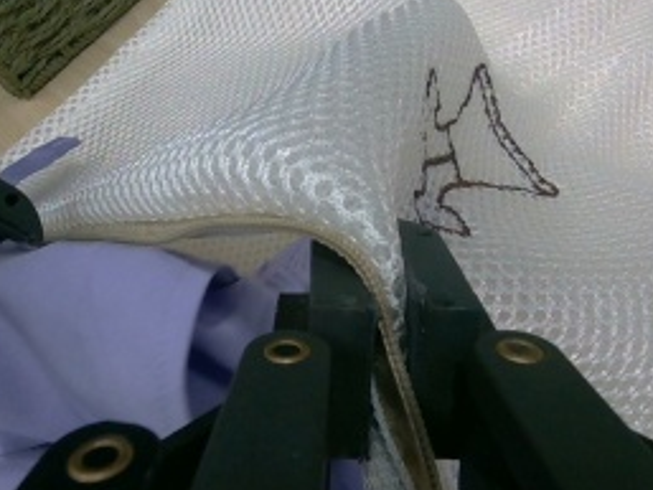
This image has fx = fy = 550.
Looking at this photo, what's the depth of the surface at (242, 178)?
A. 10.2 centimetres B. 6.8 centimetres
A
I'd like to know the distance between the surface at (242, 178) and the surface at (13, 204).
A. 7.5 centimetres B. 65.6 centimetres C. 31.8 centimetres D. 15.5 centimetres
A
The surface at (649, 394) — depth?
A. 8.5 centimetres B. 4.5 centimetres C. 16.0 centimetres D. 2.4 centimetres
C
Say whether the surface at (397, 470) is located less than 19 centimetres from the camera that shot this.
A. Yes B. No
A
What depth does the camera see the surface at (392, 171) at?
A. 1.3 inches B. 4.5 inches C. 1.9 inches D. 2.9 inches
B
